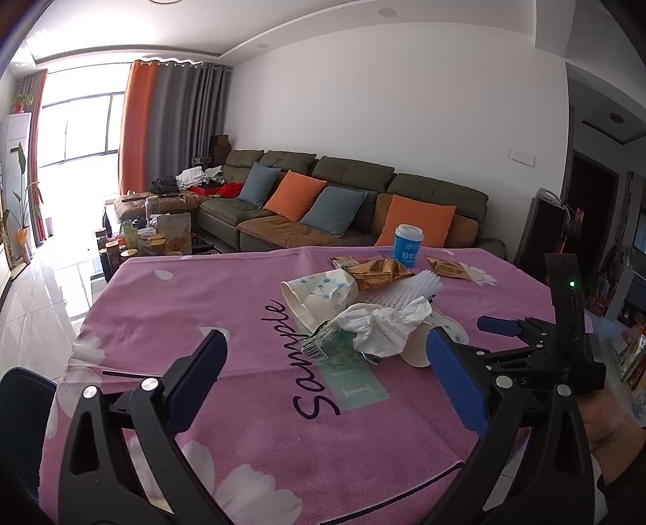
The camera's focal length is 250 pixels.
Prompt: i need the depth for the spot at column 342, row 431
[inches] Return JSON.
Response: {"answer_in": 6.4}

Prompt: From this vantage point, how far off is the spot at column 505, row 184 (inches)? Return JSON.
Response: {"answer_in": 53.4}

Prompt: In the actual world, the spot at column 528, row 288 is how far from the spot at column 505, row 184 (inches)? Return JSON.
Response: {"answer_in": 51.9}

